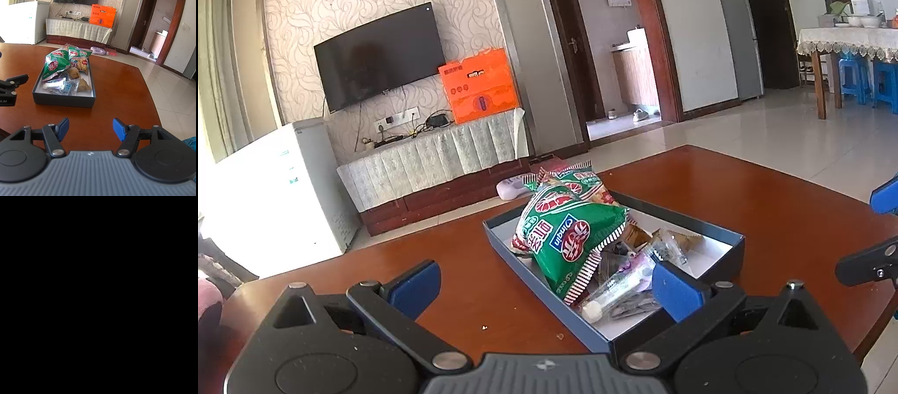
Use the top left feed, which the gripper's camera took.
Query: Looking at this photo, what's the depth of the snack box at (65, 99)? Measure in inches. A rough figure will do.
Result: 11
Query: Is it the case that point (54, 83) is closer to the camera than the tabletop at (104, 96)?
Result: yep
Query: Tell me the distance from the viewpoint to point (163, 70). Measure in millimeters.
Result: 2289
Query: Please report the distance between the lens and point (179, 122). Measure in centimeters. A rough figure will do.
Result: 109
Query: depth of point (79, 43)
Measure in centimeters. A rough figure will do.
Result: 187
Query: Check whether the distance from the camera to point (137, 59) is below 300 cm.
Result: yep
